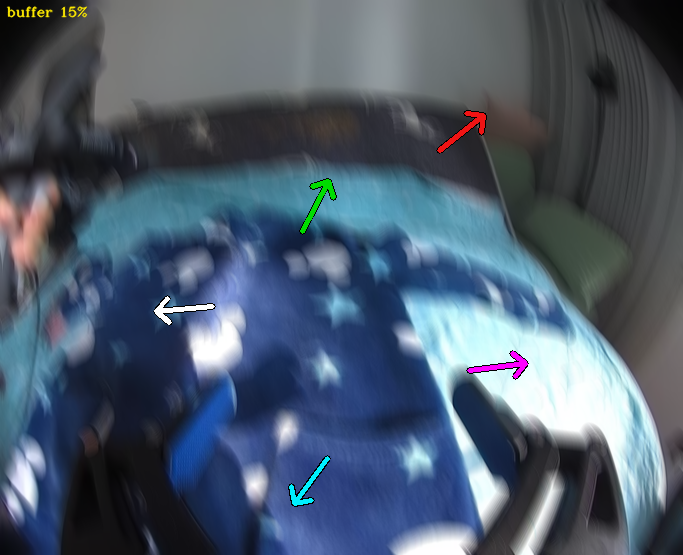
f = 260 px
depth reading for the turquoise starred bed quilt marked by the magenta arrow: 25.1 centimetres.
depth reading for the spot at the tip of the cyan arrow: 11.5 centimetres.
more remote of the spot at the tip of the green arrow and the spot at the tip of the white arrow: The spot at the tip of the green arrow.
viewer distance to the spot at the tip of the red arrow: 86.5 centimetres.
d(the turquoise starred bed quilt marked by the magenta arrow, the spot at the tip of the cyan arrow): 28.0 centimetres.
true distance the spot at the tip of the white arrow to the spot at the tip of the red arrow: 135.2 centimetres.
